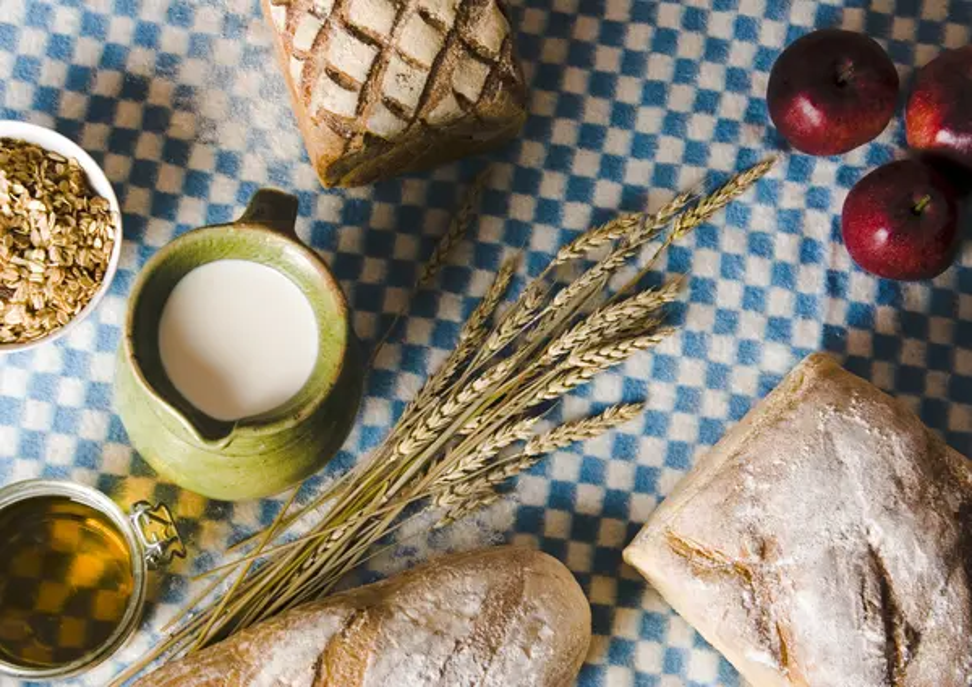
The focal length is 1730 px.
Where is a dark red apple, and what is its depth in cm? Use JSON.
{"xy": [831, 91], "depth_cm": 98.5}
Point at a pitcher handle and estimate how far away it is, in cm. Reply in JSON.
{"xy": [272, 211], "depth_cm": 91.1}
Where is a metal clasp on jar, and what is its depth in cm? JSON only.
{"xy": [156, 533], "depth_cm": 96.6}
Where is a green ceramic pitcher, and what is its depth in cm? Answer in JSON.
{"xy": [264, 433], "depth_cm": 88.8}
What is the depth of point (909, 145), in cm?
103.4
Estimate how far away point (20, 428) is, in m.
1.004
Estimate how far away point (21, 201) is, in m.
0.950
